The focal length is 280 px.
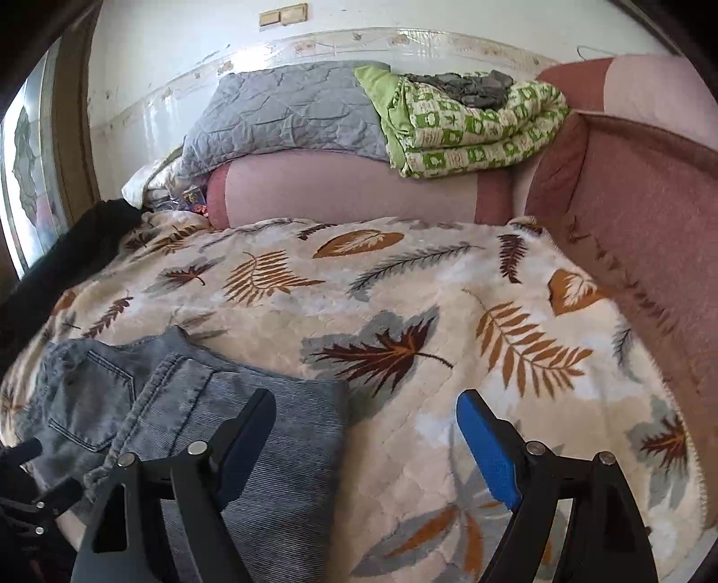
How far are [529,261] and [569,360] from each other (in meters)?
0.23

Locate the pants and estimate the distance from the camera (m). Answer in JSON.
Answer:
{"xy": [299, 448], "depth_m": 0.178}

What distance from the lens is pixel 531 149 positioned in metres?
0.45

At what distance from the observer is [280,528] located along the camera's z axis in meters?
0.13

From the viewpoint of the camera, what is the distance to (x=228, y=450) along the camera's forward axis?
0.07m

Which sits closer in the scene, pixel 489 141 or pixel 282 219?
pixel 489 141

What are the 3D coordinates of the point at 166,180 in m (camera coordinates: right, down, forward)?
(-0.566, -0.388, 0.571)

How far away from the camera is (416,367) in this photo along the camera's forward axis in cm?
25.0

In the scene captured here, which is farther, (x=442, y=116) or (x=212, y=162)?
(x=212, y=162)

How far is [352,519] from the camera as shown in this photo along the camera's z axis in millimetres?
145

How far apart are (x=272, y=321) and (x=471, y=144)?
0.50 m

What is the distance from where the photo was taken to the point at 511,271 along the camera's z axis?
0.39 meters

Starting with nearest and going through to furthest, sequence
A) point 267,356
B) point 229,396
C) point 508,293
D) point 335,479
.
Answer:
point 335,479, point 229,396, point 267,356, point 508,293

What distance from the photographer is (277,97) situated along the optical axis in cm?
50.7

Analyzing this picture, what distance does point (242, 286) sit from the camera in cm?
38.0

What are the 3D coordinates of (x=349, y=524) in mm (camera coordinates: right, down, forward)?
(-9, 136, 142)

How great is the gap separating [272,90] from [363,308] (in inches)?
25.92

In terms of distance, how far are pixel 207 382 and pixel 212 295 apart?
0.20 m
